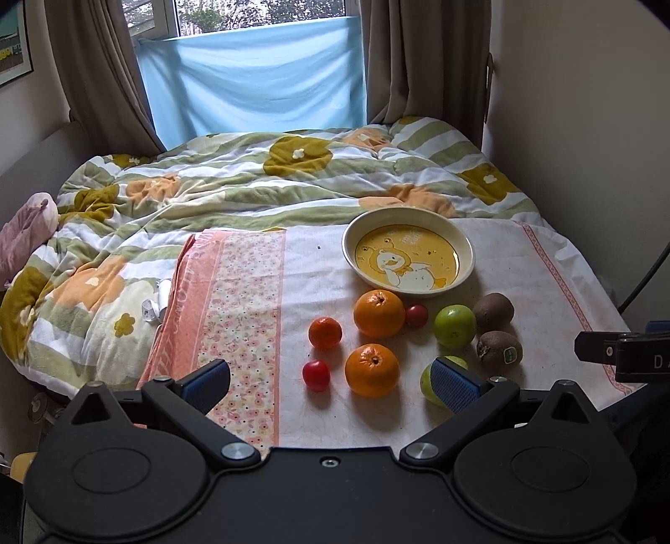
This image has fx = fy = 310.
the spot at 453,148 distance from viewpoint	42.0 inches
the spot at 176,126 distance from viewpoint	54.7 inches
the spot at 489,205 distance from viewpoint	33.9 inches
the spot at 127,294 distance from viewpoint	27.6 inches
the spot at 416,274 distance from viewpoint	17.2 inches
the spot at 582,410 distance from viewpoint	2.5 inches
